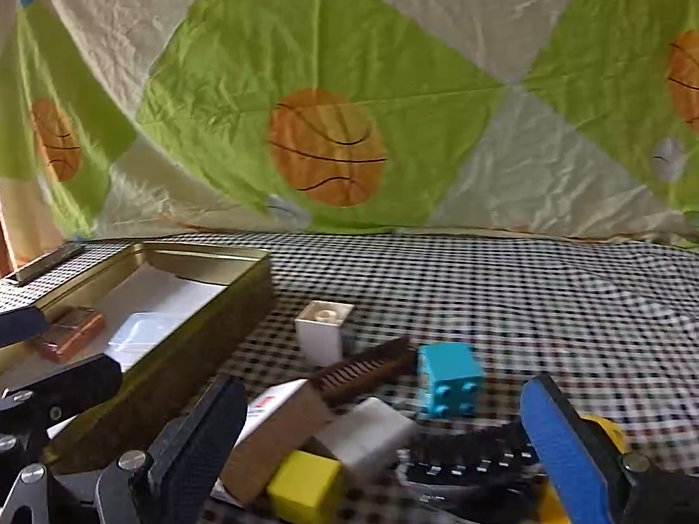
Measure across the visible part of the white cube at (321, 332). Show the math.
True span ≈ 3.4 cm
Edges: (295, 327), (342, 337)
Span in the image = √((342 - 295)² + (337 - 327)²) = 48 px
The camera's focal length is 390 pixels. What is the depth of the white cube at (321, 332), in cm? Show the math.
Depth = focal length × true span / span in the image = 390 × 3.4 / 48 = 27.6 cm
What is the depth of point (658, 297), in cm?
36.0
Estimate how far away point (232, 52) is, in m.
0.434
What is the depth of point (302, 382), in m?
0.205
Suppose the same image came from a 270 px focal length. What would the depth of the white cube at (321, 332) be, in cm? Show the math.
Depth = focal length × true span / span in the image = 270 × 3.4 / 48 = 19.1 cm
